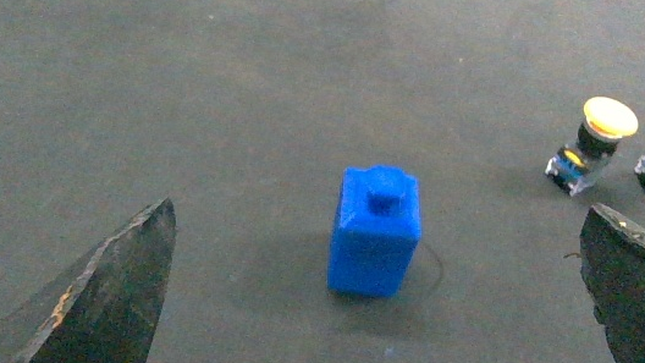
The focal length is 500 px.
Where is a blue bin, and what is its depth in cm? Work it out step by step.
Position in the image: (376, 232)
Edge pixels: (334, 225), (420, 236)
Size in the image = √((420 − 334)² + (236 − 225)²) = 87 px
Real size ≈ 4.8 cm
Distance = focal length × real size ÷ size in the image = 500 × 4.8 ÷ 87 = 27.6 cm
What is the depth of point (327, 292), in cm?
31.7
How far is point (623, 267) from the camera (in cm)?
8.8
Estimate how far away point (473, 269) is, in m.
0.344
